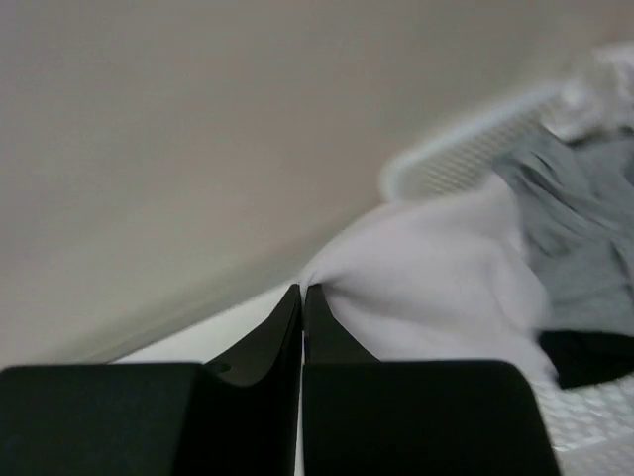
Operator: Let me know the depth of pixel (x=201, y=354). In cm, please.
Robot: The depth is 58.9 centimeters.
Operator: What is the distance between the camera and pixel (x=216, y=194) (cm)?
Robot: It's about 41.1 centimeters away.
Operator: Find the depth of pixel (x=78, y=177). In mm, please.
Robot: It's 350 millimeters away.
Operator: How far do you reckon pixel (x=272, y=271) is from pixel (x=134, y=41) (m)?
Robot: The distance is about 0.359 meters.
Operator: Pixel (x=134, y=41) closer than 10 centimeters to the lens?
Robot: no
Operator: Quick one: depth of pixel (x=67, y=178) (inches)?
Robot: Around 13.7 inches.
